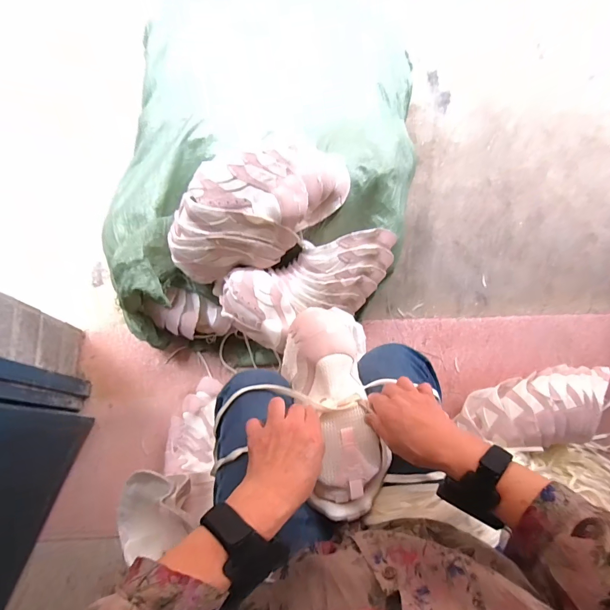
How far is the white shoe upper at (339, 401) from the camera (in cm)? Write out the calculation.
Edges: (312, 307), (359, 518)
True size ≈ 27.1 cm
Size in pixels = √((359 - 312)² + (518 - 307)²) = 216 px
Focal length ≈ 370 px
Depth = focal length × true size / size in pixels = 370 × 27.1 / 216 = 46.4 cm
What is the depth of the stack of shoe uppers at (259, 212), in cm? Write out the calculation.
Edges: (168, 231), (350, 183)
True size ≈ 37.2 cm
Size in pixels = √((350 - 168)² + (231 - 183)²) = 188 px
Depth = focal length × true size / size in pixels = 370 × 37.2 / 188 = 73.2 cm
